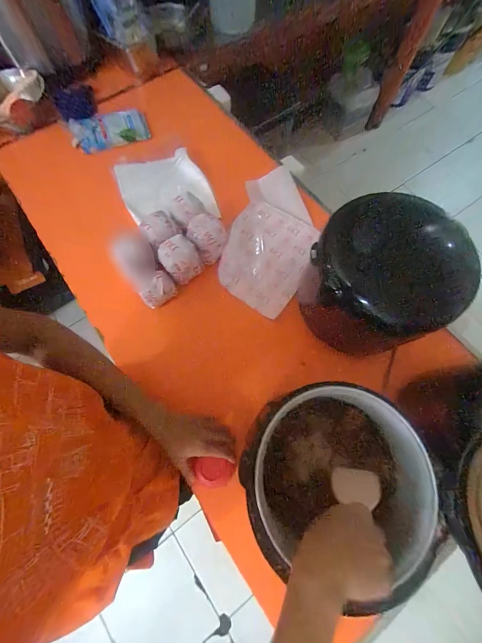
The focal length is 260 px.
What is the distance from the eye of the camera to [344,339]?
57.8 centimetres

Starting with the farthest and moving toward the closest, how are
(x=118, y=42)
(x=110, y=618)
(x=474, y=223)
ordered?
(x=474, y=223)
(x=110, y=618)
(x=118, y=42)

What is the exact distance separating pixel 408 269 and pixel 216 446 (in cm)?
47.8

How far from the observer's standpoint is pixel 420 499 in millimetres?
353

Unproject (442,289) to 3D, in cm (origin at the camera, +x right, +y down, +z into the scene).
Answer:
(36.4, -5.7, 47.5)

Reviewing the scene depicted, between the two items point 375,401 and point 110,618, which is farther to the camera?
point 110,618

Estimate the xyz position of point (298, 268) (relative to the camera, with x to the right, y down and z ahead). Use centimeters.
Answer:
(14.6, -13.4, 66.8)

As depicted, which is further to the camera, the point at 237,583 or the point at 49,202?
the point at 237,583

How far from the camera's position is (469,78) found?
5.972 feet

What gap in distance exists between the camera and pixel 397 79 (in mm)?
1623

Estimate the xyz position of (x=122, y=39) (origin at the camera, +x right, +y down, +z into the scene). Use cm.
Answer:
(-34.4, -81.6, 75.8)

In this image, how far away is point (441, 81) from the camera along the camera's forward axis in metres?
1.868

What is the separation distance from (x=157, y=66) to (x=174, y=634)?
6.851 feet

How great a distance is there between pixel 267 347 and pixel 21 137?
94.6 cm

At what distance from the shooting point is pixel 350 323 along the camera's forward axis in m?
0.564

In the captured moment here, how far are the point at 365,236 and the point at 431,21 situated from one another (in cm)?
193.3

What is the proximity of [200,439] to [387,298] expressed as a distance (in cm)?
44.7

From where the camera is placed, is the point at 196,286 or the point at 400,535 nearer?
the point at 400,535

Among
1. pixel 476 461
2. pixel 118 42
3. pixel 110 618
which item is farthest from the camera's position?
pixel 110 618

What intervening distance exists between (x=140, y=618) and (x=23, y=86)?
2.015m

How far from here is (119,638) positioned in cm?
108.9

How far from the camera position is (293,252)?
694 mm

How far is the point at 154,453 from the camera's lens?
442 millimetres
